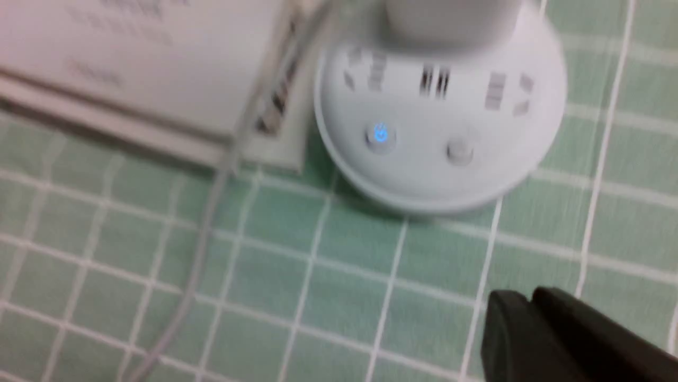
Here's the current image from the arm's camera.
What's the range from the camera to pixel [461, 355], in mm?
264 millimetres

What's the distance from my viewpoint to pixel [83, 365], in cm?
29.6 centimetres

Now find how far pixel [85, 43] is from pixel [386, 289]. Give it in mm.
233 millimetres

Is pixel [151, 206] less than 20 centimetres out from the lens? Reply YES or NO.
NO

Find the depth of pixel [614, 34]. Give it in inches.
11.2 inches

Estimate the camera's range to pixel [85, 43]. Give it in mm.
292 millimetres

